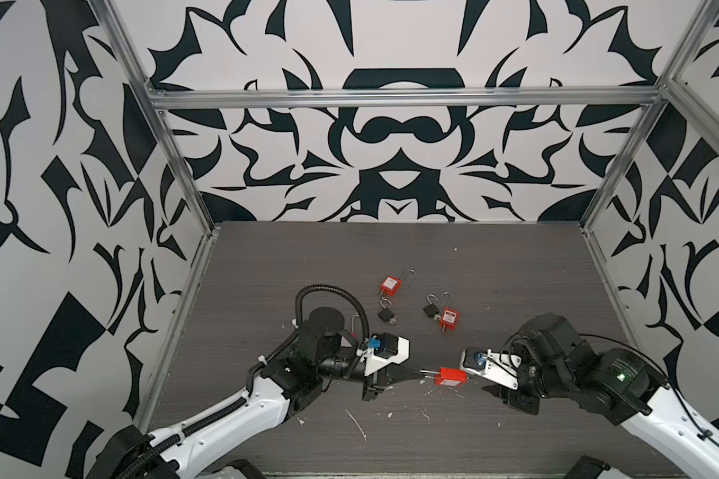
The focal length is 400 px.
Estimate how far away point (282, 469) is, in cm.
80.6
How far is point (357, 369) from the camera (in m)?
0.66
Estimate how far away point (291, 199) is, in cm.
121.8
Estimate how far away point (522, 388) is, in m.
0.62
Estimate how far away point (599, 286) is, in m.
1.12
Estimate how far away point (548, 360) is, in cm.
55.7
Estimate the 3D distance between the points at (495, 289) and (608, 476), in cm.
52.5
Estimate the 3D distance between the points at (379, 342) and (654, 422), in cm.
35.3
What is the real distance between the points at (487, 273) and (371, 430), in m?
0.53
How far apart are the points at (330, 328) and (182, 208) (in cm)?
80.0
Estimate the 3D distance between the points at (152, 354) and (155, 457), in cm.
67.8
